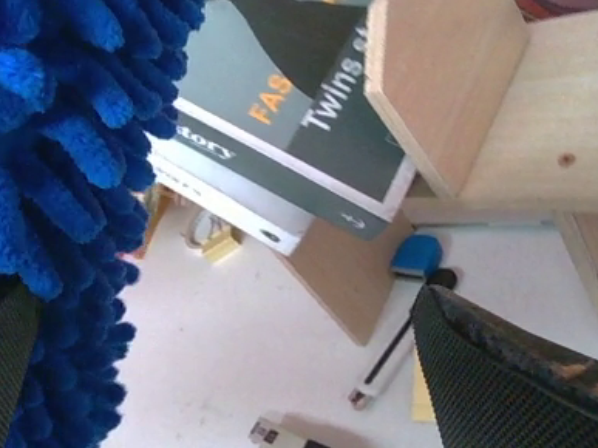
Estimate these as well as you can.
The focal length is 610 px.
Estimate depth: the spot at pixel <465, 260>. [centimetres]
64.2 cm.

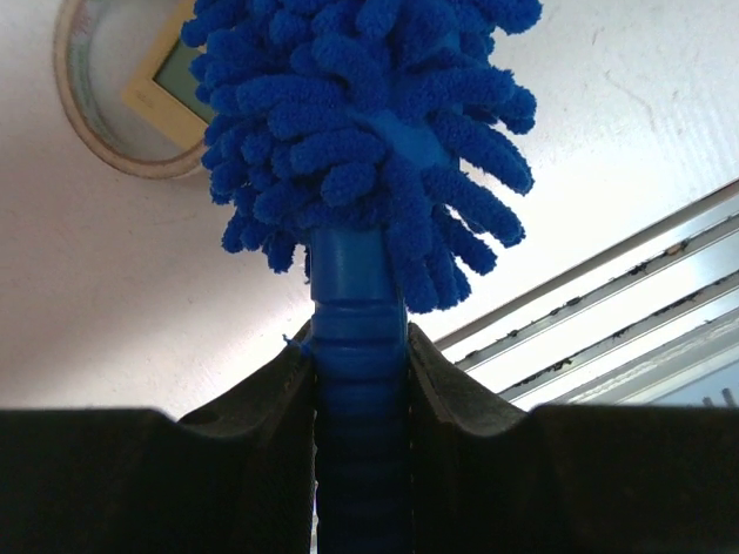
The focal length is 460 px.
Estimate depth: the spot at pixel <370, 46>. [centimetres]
10.3 cm.

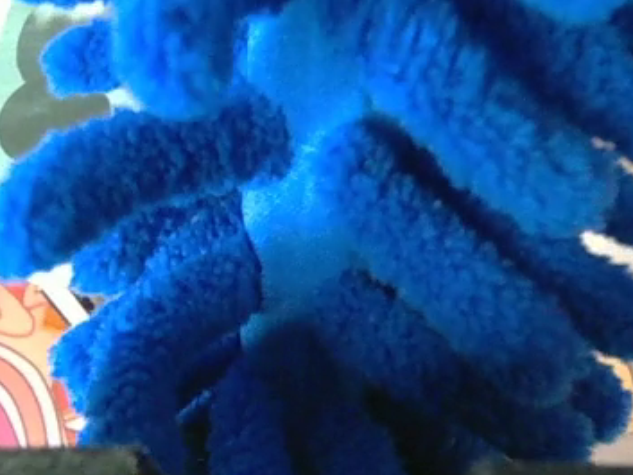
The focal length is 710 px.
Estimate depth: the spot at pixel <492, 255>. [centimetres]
8.6 cm.

